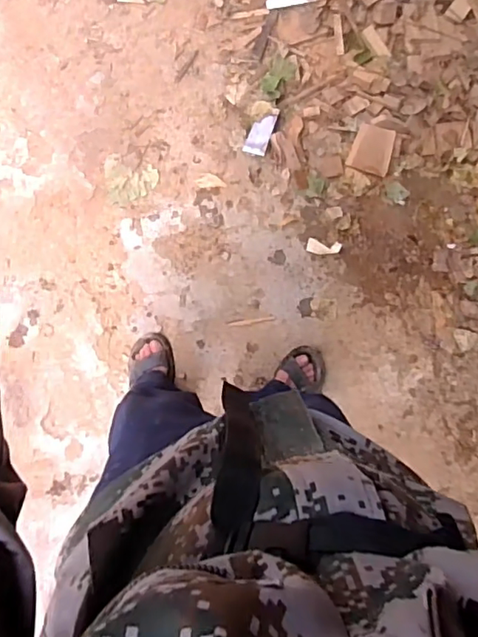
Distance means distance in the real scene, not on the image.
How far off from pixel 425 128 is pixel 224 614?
136.4cm

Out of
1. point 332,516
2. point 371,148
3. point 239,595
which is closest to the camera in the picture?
point 239,595

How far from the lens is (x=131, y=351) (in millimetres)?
1428

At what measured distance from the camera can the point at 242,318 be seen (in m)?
1.435

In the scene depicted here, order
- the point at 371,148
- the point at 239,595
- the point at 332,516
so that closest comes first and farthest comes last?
the point at 239,595
the point at 332,516
the point at 371,148

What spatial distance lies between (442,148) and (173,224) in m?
0.733

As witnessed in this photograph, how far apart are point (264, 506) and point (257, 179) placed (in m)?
1.111

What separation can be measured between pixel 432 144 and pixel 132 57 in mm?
856

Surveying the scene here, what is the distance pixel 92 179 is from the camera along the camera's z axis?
1415 mm

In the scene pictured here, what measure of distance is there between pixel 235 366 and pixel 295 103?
714 millimetres

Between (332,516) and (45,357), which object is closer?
(332,516)

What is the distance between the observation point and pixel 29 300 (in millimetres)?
1431

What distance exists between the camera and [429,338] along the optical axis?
141.7 cm

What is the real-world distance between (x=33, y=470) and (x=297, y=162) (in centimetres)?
103.0

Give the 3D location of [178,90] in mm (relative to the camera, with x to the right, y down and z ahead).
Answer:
(-171, -643, 1401)

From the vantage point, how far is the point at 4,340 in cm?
143.7

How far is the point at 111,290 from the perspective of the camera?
142.8cm

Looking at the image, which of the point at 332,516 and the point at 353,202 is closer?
the point at 332,516

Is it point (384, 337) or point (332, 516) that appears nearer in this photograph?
point (332, 516)

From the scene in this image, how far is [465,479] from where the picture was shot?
1406 millimetres

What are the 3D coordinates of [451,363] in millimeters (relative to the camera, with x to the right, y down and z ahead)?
(518, 88, 1415)

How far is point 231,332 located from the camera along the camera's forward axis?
4.707 feet

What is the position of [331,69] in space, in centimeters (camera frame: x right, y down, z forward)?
(25.4, -68.8, 137.8)
